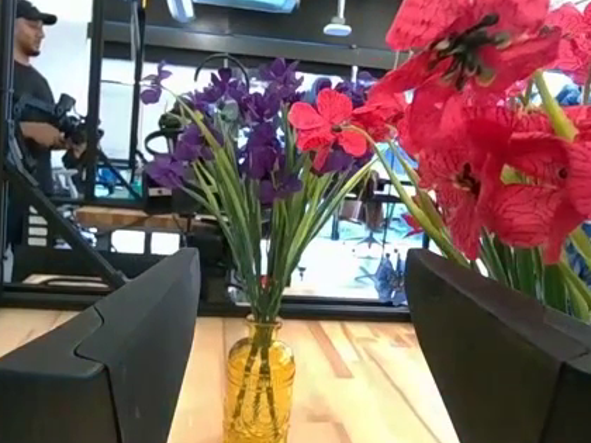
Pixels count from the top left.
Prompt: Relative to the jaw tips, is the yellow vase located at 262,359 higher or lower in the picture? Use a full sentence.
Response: In the picture, the yellow vase located at 262,359 appears lower than the jaw tips.

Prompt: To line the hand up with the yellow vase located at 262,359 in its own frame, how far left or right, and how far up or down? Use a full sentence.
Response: The in-plane displacement from the gripper axis to the yellow vase located at 262,359 amounts to 18 mm left and 228 mm down.

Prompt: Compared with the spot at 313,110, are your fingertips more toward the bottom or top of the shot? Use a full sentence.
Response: The fingertips are closer to the bottom edge than the spot at 313,110.

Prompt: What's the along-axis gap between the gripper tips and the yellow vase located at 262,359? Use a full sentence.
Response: The approach-axis offset between the TCP and the yellow vase located at 262,359 is 237 mm.

